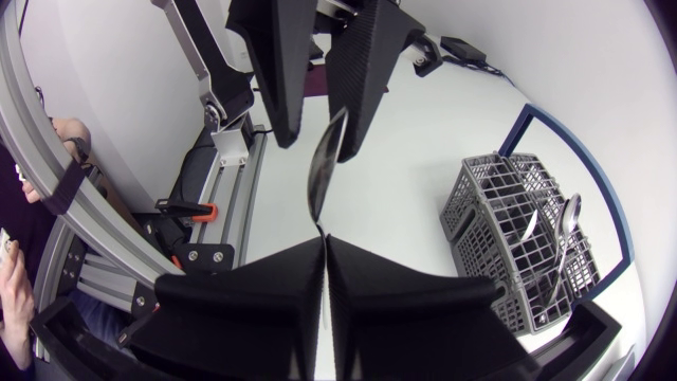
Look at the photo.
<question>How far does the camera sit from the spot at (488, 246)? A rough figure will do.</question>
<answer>21 centimetres</answer>
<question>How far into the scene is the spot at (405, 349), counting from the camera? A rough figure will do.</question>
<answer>3 centimetres</answer>
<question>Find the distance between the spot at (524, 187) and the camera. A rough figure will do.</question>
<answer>22 centimetres</answer>
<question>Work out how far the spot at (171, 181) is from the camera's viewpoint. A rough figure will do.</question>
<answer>135 centimetres</answer>
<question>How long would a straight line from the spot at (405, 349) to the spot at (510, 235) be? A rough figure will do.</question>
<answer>24 centimetres</answer>
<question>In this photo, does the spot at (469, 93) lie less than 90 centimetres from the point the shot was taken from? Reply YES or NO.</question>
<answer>YES</answer>
